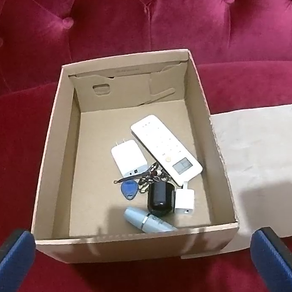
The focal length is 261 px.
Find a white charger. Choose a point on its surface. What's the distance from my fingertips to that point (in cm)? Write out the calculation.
Where the fingertips would meet: at (138, 222), depth ≈ 13.1 cm
White charger: at (129, 159), depth ≈ 39.9 cm
Forward = object depth − fingertip depth = 39.9 − 13.1 = 26.8 cm
Right of the fingertips ≈ -1.5 cm
Down from the fingertips ≈ -2.7 cm
Distance = √(forward² + right² + down²) = √(26.8² + (-1.5)² + (-2.7)²) = 27.0 cm
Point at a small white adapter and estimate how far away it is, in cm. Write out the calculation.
Pixel: (184, 199)
Edge pixels: (185, 185), (185, 214)
Apparent size = 214 − 185 = 29 px
Actual size ≈ 4.0 cm
Depth = focal length × actual size / apparent size = 261 × 4.0 / 29 = 36.0 cm
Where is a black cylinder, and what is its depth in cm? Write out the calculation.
Pixel: (161, 197)
Edge pixels: (160, 217), (162, 180)
Apparent size = √((162 − 160)² + (217 − 180)²) = 37 px
Actual size ≈ 5.0 cm
Depth = focal length × actual size / apparent size = 261 × 5.0 / 37 = 35.3 cm
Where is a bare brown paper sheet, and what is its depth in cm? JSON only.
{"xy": [276, 159], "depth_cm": 39.5}
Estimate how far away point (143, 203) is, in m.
0.38
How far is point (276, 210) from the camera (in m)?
0.35
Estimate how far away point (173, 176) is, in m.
0.38
